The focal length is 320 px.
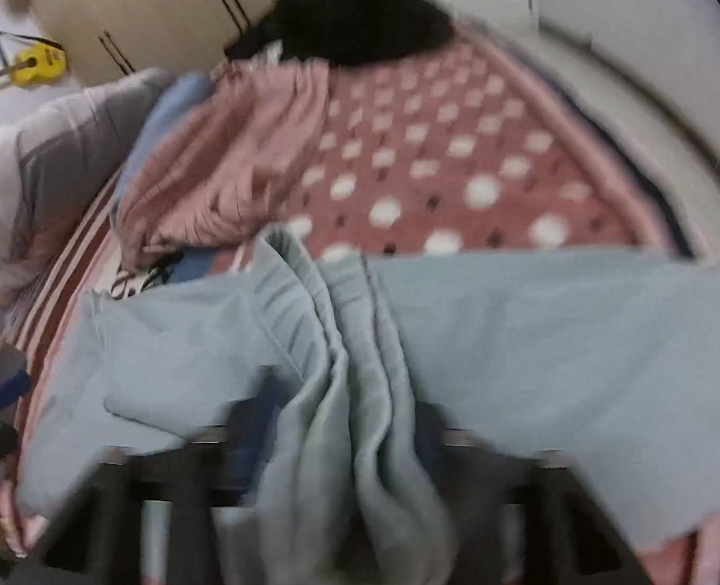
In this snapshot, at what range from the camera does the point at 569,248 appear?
132 mm

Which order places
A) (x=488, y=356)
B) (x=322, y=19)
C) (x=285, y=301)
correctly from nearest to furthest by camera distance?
1. (x=488, y=356)
2. (x=285, y=301)
3. (x=322, y=19)

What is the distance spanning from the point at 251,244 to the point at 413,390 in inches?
6.06

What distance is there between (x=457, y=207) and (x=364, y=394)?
0.11 m

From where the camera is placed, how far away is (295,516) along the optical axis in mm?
79

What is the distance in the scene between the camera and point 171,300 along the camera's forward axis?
0.20 m

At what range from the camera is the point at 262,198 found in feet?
0.71

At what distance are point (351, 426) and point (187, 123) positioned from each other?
0.30 meters

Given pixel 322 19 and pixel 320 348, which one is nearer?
pixel 320 348

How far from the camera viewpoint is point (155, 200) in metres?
0.25

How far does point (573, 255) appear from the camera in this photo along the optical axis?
12.9 centimetres

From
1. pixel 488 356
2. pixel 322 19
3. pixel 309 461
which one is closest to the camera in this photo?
pixel 309 461

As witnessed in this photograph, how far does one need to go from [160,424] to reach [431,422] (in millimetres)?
140

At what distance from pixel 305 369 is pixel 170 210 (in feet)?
0.77

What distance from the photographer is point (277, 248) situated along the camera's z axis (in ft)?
0.56

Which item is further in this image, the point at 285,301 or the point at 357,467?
the point at 285,301

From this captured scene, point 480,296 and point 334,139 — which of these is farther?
point 334,139

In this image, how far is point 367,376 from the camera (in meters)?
0.12

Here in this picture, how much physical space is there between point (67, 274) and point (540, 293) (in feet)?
2.04

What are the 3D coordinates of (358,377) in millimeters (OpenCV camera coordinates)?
(0, 32, 120)

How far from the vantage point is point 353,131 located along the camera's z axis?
0.27 meters

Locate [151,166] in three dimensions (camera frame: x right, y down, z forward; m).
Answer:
(-0.196, -0.122, 0.246)

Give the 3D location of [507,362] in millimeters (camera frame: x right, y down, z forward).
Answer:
(60, 28, 118)
